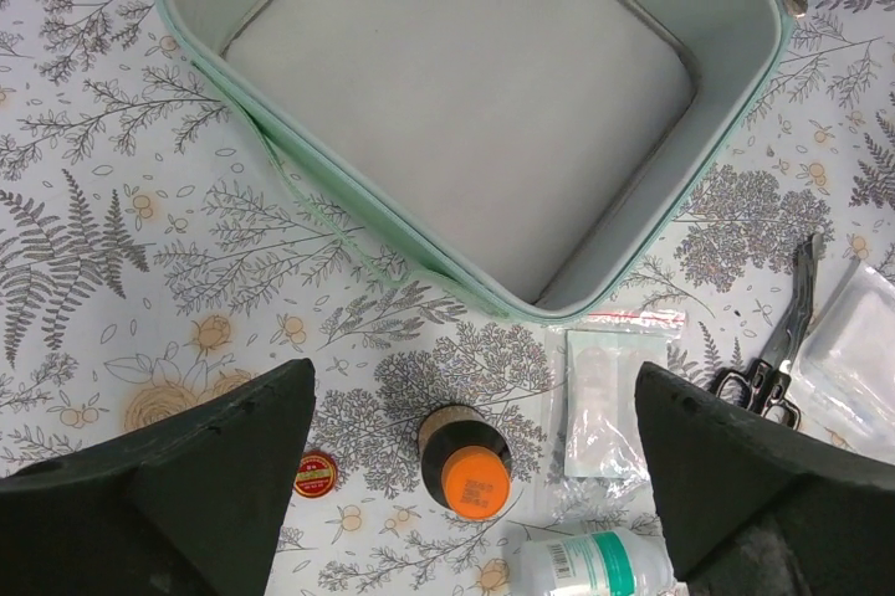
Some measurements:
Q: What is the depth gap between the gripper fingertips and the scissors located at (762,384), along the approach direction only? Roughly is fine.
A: Roughly 4 in.
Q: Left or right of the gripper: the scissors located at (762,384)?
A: Right.
